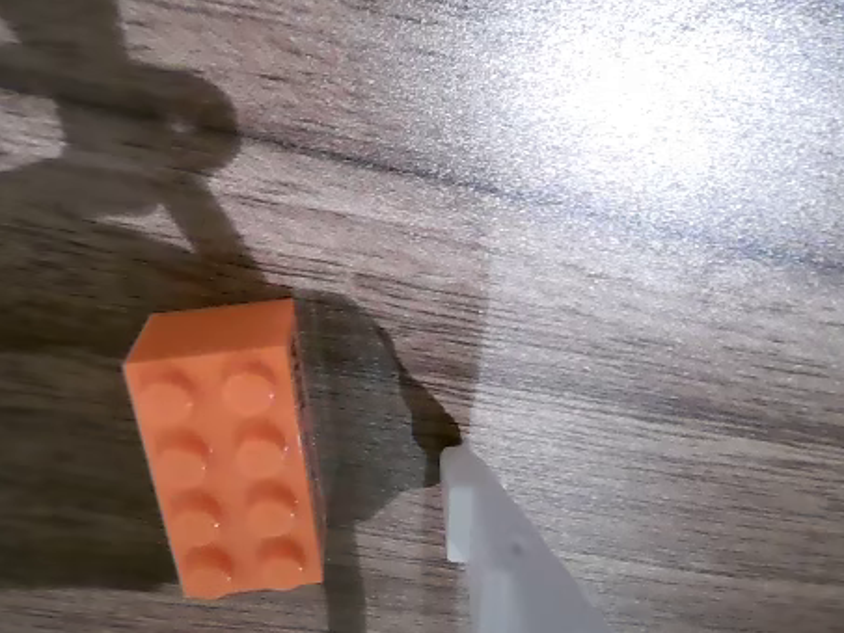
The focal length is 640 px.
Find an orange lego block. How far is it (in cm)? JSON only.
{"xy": [213, 373], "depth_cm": 6.4}
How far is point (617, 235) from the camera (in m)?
0.07
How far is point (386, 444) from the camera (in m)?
0.08
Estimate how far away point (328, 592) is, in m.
0.09
